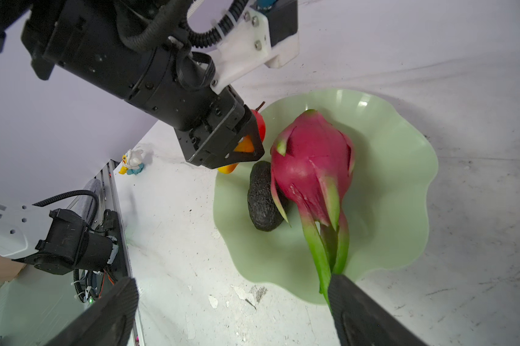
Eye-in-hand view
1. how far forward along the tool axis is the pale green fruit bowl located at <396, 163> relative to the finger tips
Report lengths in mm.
Looks like 112 mm.
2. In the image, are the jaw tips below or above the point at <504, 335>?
In the image, the jaw tips are above the point at <504, 335>.
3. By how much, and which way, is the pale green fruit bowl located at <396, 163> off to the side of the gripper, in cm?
Close to 15.9 cm to the right.
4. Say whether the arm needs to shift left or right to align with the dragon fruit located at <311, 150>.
I'd say right.
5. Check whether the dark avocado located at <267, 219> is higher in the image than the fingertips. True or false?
True.
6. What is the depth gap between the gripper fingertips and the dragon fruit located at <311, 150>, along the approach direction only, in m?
About 0.121 m.
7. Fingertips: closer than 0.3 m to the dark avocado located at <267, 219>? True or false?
true
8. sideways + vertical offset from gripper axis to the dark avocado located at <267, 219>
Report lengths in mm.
It's 45 mm to the right and 68 mm down.
